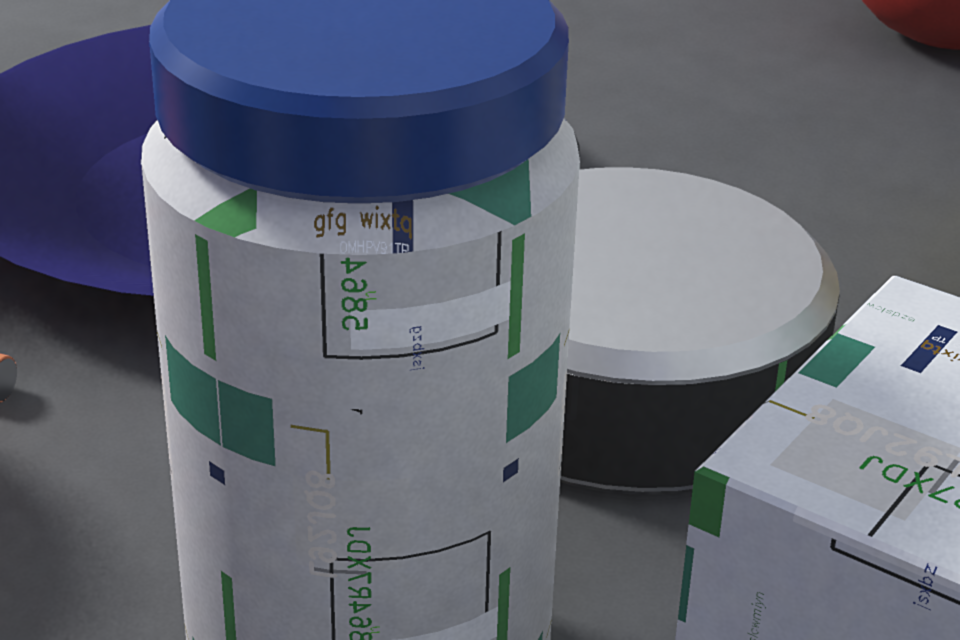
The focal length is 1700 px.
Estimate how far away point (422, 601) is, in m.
0.251
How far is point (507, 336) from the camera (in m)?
0.233
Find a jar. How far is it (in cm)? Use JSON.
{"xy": [363, 312], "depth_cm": 22.2}
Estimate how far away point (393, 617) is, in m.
0.251
